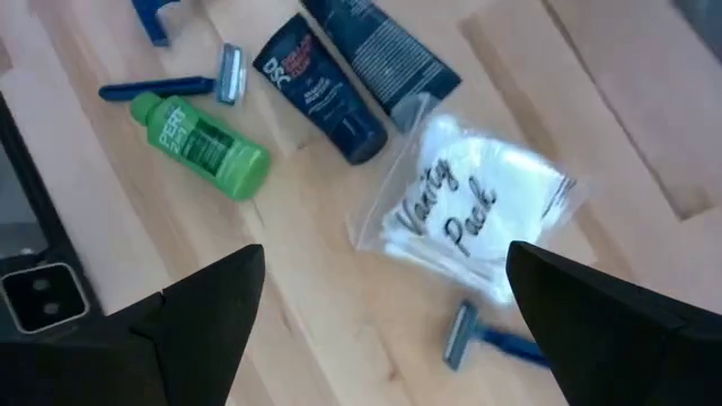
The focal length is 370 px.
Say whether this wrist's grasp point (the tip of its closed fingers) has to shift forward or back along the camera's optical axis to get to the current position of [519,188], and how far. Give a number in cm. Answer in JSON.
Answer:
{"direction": "forward", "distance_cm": 7.3}

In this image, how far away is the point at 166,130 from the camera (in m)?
0.228

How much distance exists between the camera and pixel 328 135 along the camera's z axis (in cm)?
21.0

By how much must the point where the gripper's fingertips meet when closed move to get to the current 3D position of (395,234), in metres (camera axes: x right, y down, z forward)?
(0.010, 0.000, 0.099)

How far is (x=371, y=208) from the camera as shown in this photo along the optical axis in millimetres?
227

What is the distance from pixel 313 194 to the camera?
0.774 ft

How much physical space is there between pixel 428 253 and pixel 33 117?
32.1 centimetres

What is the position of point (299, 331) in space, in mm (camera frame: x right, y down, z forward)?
(-40, 85, 241)

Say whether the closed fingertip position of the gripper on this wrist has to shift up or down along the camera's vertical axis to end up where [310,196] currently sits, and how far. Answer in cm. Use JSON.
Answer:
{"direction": "up", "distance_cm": 2.1}

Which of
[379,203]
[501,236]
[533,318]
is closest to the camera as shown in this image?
[533,318]

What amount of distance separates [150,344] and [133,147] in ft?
0.837

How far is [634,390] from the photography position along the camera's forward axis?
0.212ft

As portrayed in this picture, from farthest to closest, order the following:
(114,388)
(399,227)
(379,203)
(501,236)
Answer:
1. (379,203)
2. (399,227)
3. (501,236)
4. (114,388)

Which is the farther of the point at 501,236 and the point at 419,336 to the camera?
the point at 419,336

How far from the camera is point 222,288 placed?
0.263ft

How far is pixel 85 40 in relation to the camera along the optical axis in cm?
27.4

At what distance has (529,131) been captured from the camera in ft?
0.674

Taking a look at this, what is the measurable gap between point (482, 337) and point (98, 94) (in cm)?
31.5

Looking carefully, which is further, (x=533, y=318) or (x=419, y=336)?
(x=419, y=336)

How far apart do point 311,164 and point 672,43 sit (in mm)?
206

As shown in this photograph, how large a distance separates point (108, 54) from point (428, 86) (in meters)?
0.236

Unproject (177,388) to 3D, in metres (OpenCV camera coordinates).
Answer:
(-0.032, 0.033, 0.064)

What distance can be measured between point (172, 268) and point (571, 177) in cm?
26.5

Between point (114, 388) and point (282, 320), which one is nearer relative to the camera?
point (114, 388)

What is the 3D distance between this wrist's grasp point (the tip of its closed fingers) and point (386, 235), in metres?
0.104

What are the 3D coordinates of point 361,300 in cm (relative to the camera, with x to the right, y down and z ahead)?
(0.1, 6.2, 23.0)

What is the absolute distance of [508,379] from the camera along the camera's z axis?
21.2cm
